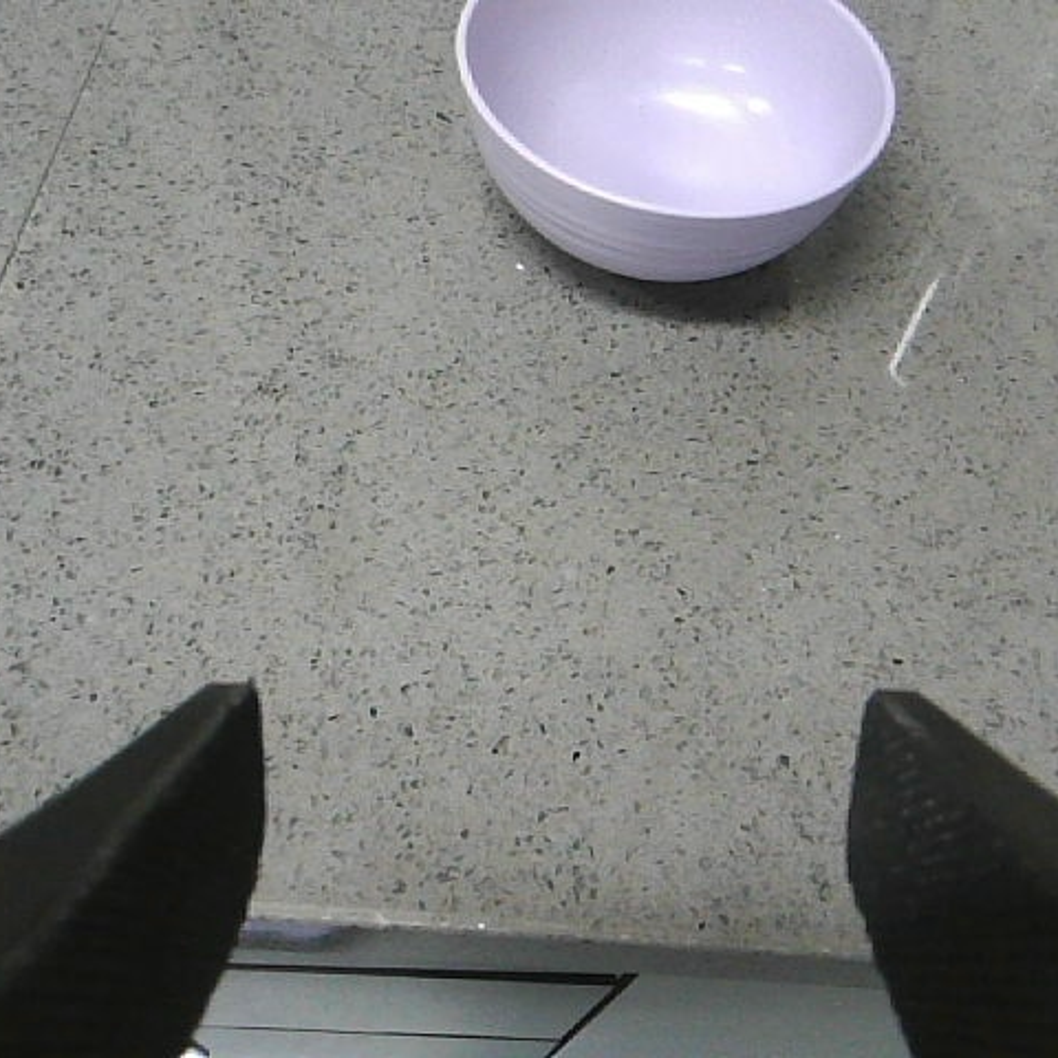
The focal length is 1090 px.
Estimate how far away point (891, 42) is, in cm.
45.2
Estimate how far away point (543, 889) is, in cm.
25.7
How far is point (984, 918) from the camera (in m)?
0.09
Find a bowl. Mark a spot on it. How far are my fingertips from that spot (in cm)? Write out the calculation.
Where the fingertips would meet: pixel (566, 765), depth ~ 12.0 cm
Bowl: pixel (673, 142), depth ~ 38.5 cm
Ahead = object depth - fingertip depth = 38.5 - 12.0 = 26.5 cm
Right of the fingertips ~ 3.8 cm
Down from the fingertips ~ -15.4 cm
Straight-line distance = sqrt(ahead**2 + right**2 + down**2) = sqrt(26.5**2 + 3.8**2 + (-15.4)**2) = 30.9 cm
